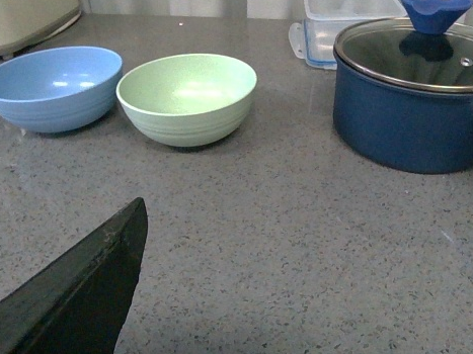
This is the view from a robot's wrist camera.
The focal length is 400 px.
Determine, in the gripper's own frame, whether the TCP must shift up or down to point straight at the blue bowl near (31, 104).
Down.

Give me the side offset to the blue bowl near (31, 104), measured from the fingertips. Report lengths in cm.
22.1 cm to the left.

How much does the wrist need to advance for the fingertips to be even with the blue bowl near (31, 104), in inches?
Roughly 9.3 in.

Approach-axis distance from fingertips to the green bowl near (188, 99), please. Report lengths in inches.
Roughly 12.4 in.

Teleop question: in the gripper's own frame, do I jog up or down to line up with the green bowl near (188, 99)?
Down.

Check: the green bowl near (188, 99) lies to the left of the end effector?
Yes.

